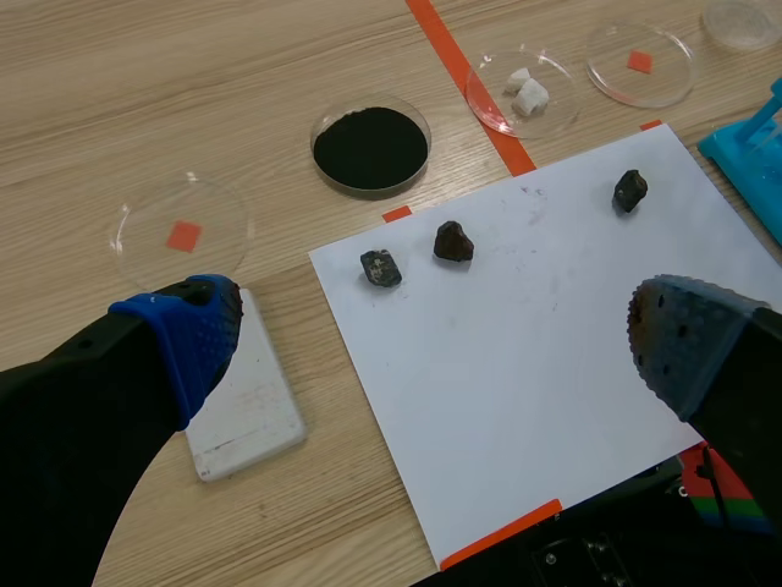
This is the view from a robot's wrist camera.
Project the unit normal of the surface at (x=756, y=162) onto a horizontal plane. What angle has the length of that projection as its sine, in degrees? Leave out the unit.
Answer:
13
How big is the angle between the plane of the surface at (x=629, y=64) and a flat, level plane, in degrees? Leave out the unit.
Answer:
0
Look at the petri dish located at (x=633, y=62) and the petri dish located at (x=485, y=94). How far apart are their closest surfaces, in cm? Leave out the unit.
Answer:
1.8
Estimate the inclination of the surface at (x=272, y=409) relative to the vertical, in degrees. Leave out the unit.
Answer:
90
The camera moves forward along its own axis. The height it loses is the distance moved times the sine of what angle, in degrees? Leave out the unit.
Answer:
67
